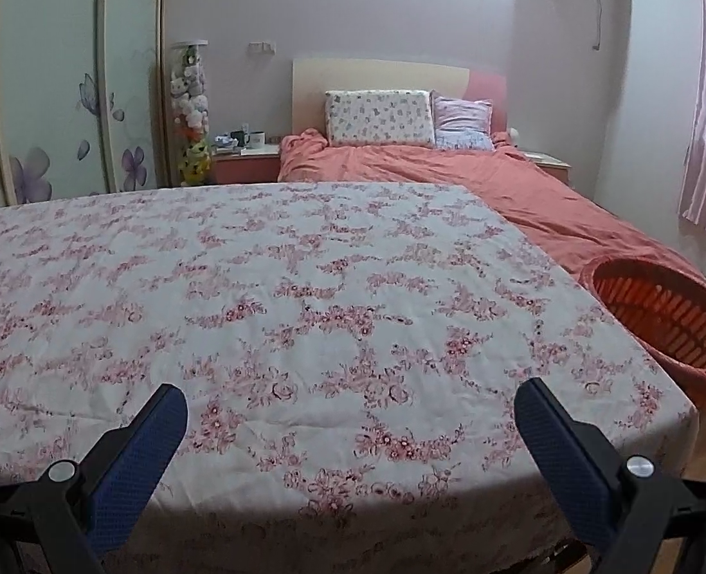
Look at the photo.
Q: Find the distance between the spot at pixel [296, 63] and the wardrobe seen at [53, 47]. Measure in feet. Just the number.
A: 5.1
Q: At what distance from the camera does the spot at pixel [247, 78] appear in feet? Just the number.
A: 7.4
Q: I'm trying to figure out how much farther back the wardrobe seen at [53, 47] is than the spot at pixel [283, 496]. Any idea in feet? Just the number.
A: 2.6
Q: Now determine: the spot at pixel [651, 100] or the spot at pixel [42, 163], which is farther from the camera?
A: spot at pixel [651, 100]
